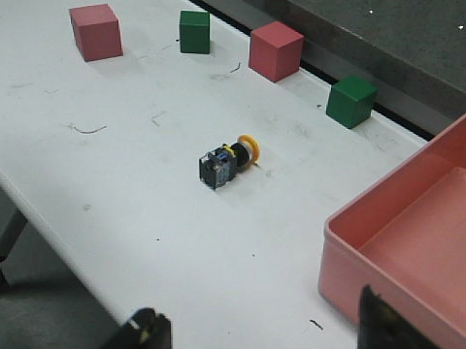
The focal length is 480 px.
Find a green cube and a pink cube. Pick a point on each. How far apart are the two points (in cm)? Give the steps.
Green cube: pixel (353, 94), depth ≈ 66.1 cm
Pink cube: pixel (276, 47), depth ≈ 71.0 cm
Gap in the image plane ≈ 13.2 cm
Depth gap = 71.0 - 66.1 = 4.9 cm
Distance = sqrt(gap in the image plane^2 + depth gap^2) = sqrt(13.2^2 + 4.9^2) = 14.1 cm
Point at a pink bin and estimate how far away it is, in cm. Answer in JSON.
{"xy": [456, 237], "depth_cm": 56.0}
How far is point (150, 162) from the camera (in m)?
0.610
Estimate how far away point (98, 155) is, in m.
0.609
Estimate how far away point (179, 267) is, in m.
0.509
